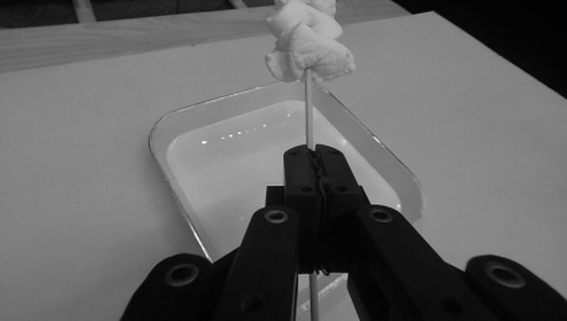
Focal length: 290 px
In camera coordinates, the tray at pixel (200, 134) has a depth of 0.216 metres.
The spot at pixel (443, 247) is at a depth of 0.197 metres.
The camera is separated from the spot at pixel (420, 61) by 0.352 metres.
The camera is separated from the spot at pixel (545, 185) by 0.256 metres.
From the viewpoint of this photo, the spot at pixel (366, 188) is 0.214 metres away.
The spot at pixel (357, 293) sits 0.074 metres from the camera.
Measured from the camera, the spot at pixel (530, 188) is 0.249 metres away.
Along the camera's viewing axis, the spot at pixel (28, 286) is 0.140 metres out.
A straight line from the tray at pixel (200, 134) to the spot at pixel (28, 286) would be 0.127 metres long.
